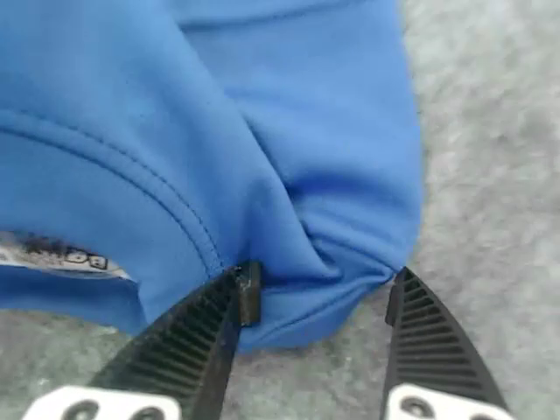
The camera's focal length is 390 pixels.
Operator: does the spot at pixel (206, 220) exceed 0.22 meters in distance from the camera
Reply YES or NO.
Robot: NO
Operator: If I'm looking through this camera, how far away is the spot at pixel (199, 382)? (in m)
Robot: 0.083 meters
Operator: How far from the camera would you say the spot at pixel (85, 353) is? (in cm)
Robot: 12.3 centimeters
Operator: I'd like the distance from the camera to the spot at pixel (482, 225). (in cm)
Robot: 12.9 centimeters
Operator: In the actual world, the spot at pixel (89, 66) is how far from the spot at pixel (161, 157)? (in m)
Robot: 0.032 meters
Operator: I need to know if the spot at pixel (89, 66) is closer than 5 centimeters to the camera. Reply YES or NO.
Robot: NO
